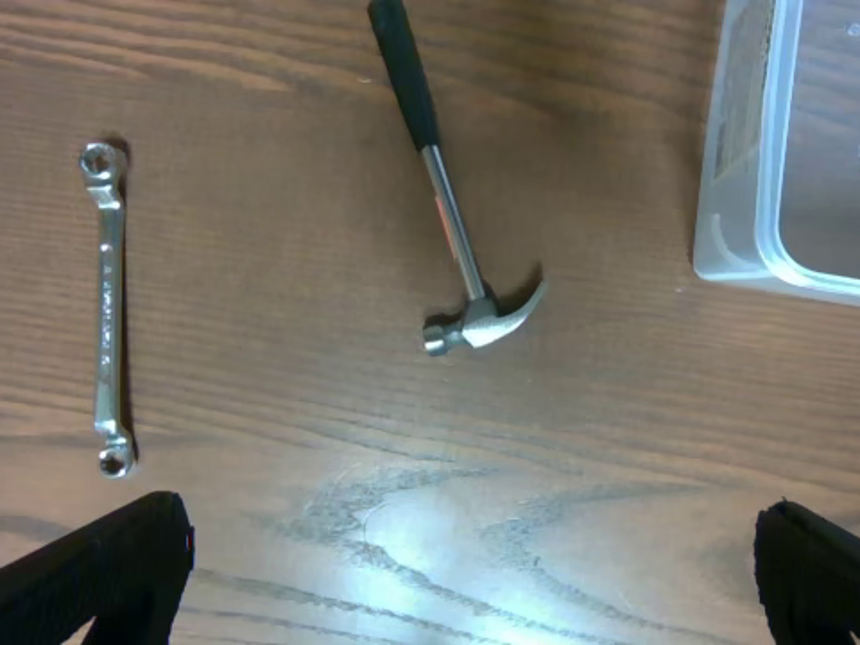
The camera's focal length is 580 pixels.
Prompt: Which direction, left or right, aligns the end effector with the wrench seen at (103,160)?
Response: Left.

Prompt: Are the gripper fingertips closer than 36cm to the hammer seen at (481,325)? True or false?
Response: True.

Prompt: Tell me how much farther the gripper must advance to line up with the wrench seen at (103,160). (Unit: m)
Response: Approximately 0.228m.

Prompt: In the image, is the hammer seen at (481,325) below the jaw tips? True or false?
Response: False.

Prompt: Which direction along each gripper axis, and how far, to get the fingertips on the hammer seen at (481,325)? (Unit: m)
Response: 0.003m to the right; 0.054m down; 0.184m forward.

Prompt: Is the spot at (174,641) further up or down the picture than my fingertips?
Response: Down.

